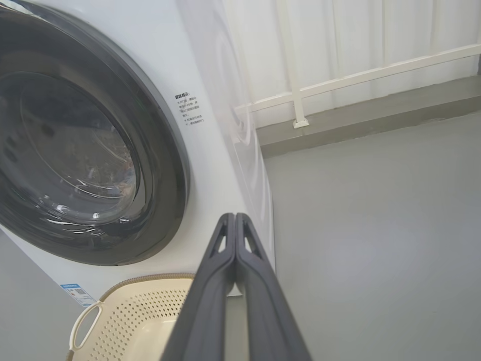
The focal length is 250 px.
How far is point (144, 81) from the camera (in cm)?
31.2
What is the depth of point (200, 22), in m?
0.350
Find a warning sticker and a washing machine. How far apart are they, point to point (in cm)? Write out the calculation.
Warning sticker: pixel (186, 101), depth ≈ 33.9 cm
Washing machine: pixel (146, 162), depth ≈ 37.0 cm
Gap in the image plane ≈ 10.5 cm
Depth gap = 37.0 - 33.9 = 3.1 cm
Distance = √(gap in the image plane² + depth gap²) = √(10.5² + 3.1²) = 10.9 cm
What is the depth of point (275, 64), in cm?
102.6
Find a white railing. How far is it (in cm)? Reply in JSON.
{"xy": [318, 88], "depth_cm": 101.0}
